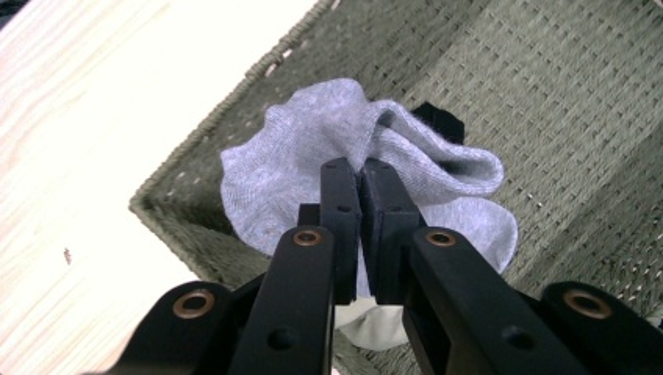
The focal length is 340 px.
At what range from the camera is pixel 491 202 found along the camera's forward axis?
22.2cm

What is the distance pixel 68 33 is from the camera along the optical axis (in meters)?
0.330

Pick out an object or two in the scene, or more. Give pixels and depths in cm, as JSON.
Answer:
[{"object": "grey sock", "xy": [344, 132], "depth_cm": 12.8}, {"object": "basket", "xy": [548, 94], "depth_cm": 27.9}]

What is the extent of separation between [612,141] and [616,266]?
3.89 inches

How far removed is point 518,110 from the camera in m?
0.280

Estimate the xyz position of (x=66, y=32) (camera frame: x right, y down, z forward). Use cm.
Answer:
(-26.0, -15.3, 33.0)

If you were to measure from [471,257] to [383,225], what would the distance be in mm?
22

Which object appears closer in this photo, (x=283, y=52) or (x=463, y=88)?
(x=283, y=52)

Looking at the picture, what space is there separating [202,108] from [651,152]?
37.7cm

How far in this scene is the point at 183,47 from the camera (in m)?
0.318

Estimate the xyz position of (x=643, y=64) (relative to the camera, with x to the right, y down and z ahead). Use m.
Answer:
(0.255, -0.101, 0.276)

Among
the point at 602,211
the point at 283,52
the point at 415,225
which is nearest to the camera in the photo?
the point at 415,225

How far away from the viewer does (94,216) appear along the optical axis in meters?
0.306

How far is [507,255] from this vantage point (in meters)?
0.217

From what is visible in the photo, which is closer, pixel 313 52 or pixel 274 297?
pixel 274 297

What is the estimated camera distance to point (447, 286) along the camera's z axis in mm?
61

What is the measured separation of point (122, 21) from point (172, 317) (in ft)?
1.216

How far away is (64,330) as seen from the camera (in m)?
0.297
